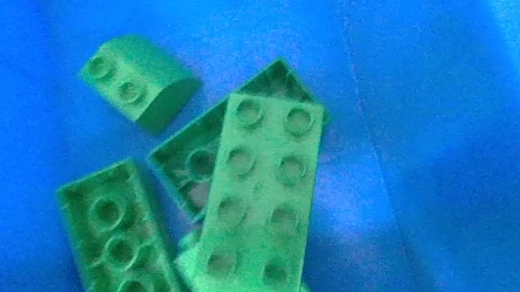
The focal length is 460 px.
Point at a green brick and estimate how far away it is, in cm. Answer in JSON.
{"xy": [109, 210], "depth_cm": 17.9}
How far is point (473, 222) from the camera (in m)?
0.109
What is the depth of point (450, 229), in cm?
12.6
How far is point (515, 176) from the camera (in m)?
0.085
